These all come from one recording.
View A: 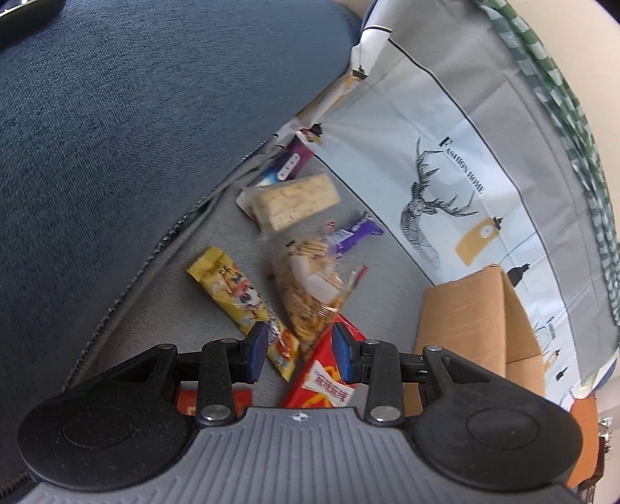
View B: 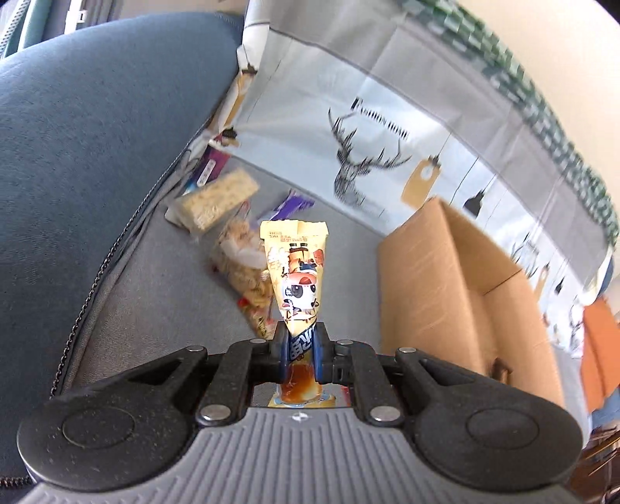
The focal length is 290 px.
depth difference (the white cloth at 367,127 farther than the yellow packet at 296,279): 35 cm.
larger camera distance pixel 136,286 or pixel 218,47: Pixel 218,47.
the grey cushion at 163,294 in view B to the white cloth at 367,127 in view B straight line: 46 cm.
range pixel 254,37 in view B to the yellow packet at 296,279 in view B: 41 cm.
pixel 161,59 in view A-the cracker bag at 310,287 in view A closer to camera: Pixel 161,59 in view A.
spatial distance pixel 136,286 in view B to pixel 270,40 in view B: 46 cm.
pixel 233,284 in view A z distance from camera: 22 cm.
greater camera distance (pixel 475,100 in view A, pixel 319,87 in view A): Pixel 475,100 in view A.
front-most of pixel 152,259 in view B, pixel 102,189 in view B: Pixel 102,189 in view B.
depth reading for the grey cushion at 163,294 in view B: 24 cm.
